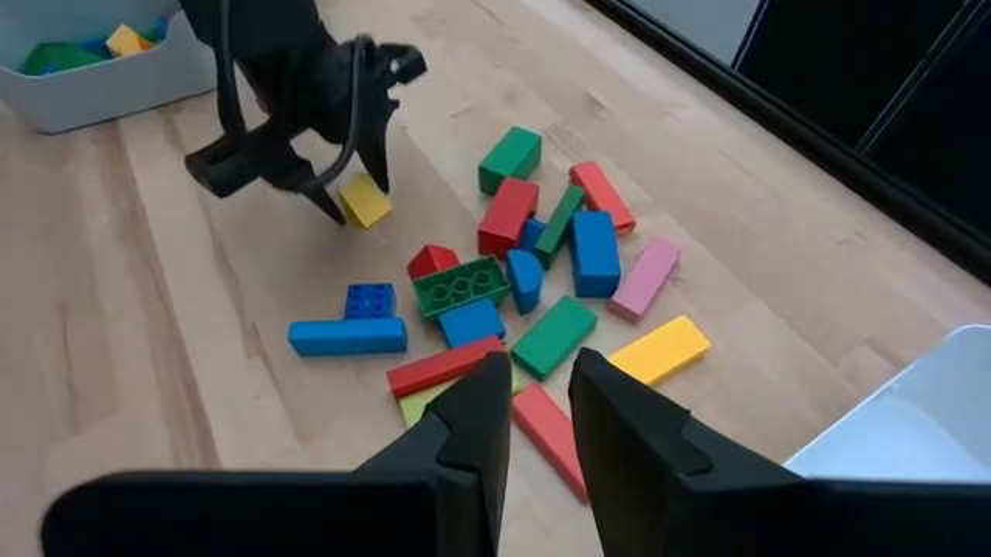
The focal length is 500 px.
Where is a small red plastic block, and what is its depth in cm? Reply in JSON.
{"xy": [435, 257], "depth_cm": 37.4}
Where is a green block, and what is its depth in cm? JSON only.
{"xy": [511, 161], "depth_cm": 42.0}
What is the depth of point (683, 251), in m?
0.40
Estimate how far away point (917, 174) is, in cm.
130.5
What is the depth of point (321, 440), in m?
0.32
